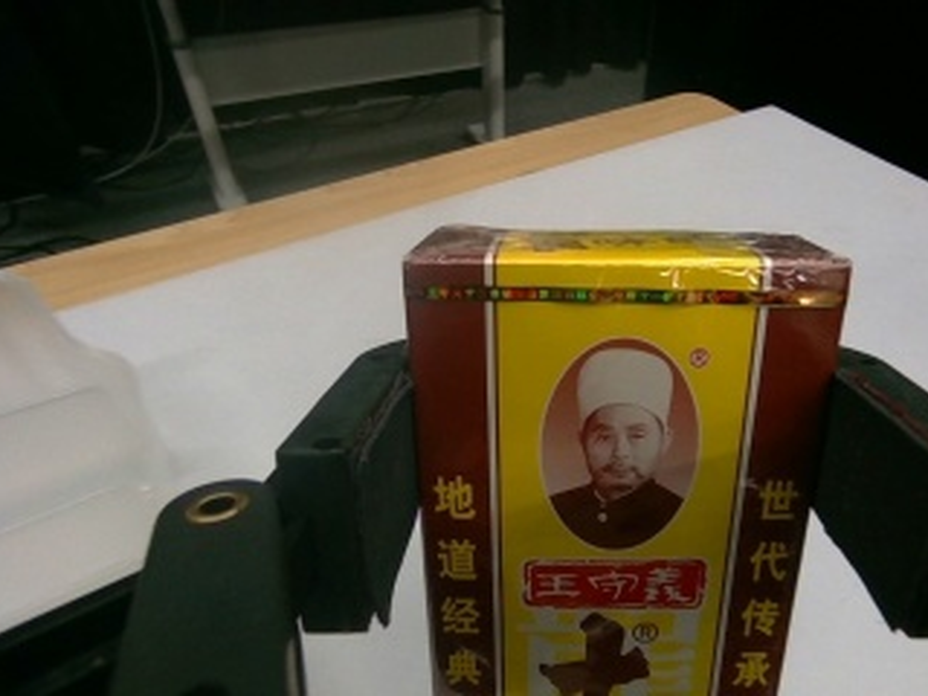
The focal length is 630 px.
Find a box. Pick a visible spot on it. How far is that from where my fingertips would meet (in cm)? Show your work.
Where the fingertips would meet: pixel (604, 390), depth ≈ 11.4 cm
Box: pixel (624, 352), depth ≈ 8.1 cm
Forward = object depth − fingertip depth = 8.1 − 11.4 = -3.3 cm
Right of the fingertips ≈ 0.0 cm
Down from the fingertips ≈ -0.7 cm
Distance = √(forward² + right² + down²) = √((-3.3)² + 0.0² + (-0.7)²) = 3.4 cm
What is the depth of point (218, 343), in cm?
32.5
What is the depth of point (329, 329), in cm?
33.6
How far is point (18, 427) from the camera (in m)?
0.209
